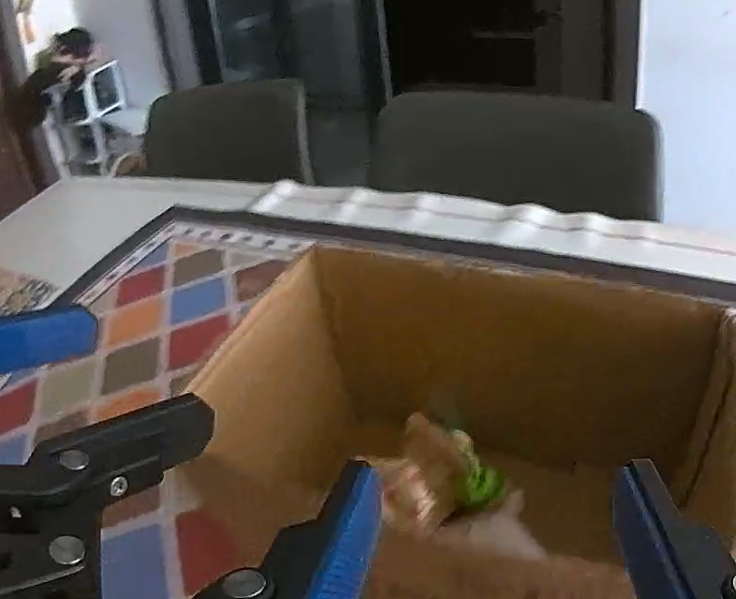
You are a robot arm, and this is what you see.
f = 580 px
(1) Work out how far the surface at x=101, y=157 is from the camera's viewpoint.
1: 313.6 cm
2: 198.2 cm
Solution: 2
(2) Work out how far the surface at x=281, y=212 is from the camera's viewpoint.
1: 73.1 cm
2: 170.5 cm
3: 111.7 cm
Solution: 1
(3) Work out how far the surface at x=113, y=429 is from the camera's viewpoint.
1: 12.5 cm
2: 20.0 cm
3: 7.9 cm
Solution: 1
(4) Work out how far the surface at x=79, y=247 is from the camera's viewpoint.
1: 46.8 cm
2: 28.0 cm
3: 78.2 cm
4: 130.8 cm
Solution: 3
